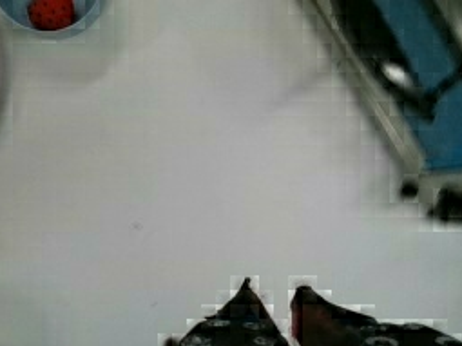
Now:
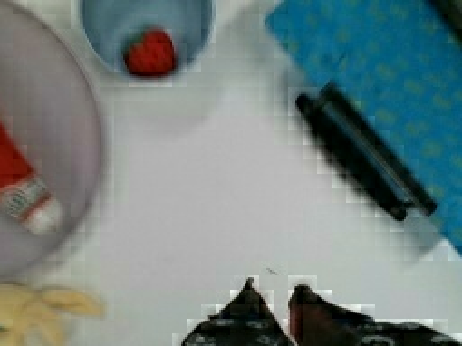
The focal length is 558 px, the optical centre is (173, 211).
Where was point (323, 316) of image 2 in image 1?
on the gripper
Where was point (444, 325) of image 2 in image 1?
out of view
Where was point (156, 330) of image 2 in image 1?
out of view
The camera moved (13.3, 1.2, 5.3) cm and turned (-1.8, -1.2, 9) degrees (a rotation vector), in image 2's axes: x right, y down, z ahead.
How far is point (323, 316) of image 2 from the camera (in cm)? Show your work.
Match in image 1: it moves with the camera, so can't triangulate
Depth ≈ 14.6 cm
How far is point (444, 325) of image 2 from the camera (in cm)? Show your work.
Match in image 1: out of view, so can't triangulate
Depth ≈ 52.0 cm
